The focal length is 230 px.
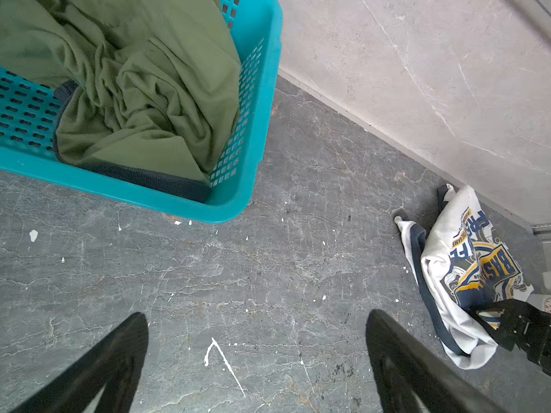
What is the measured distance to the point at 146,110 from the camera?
0.21 meters

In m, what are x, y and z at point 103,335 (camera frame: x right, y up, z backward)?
(-0.166, -0.116, -0.213)

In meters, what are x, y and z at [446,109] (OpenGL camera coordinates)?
(0.298, 0.160, -0.427)

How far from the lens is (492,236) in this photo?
542 millimetres

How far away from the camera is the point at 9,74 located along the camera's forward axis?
0.22m

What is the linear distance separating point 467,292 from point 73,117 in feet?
2.00

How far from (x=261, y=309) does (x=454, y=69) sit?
0.43m

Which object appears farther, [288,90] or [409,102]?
[409,102]

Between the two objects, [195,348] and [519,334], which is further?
[519,334]

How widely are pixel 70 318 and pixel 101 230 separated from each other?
7.9 cm

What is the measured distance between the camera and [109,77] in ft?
0.64

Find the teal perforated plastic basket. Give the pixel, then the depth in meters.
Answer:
[264, 107], 0.225 meters

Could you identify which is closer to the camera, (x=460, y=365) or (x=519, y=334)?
(x=519, y=334)

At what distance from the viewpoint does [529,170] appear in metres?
0.51

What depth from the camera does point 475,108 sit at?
0.41 metres

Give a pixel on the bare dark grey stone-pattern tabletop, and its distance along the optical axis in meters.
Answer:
[178,272], 0.254 meters

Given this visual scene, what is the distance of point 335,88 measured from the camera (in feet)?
1.40

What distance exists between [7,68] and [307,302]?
16.10 inches

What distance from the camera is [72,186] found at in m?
0.14
